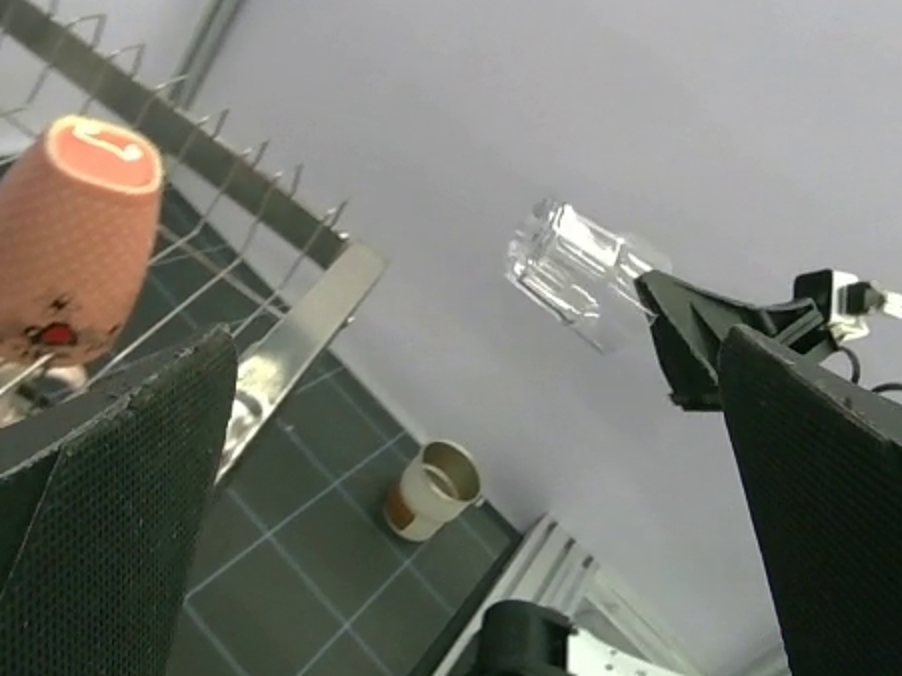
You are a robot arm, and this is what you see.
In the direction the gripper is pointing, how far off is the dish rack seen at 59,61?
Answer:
30.1 centimeters
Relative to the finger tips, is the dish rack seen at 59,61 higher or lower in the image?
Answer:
higher
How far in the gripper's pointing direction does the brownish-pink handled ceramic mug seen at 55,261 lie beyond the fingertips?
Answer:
10.4 centimeters
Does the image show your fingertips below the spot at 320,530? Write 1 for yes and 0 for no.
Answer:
0
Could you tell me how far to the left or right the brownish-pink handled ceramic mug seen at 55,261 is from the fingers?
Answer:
left by 15.9 centimeters
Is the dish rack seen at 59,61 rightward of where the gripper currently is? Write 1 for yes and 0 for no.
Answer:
0
